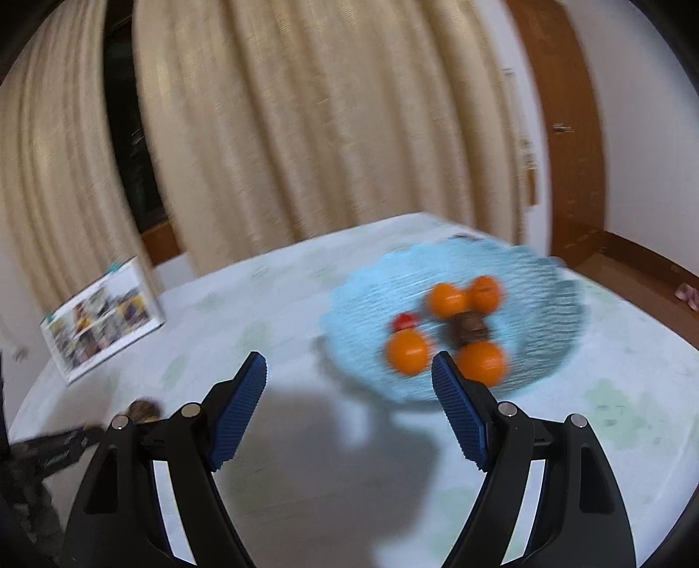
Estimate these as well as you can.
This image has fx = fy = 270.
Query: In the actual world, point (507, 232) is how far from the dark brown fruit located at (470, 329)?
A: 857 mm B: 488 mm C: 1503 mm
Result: A
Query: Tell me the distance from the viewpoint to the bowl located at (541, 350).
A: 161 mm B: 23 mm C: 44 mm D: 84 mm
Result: A
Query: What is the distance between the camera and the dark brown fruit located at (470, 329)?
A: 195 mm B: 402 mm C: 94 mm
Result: A
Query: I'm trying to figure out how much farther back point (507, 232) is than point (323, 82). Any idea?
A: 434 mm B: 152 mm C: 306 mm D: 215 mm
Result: C
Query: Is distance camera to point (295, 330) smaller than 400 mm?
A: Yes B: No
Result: A
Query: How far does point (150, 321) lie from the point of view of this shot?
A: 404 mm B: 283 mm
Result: A
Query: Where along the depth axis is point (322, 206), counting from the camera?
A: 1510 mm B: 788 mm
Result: B
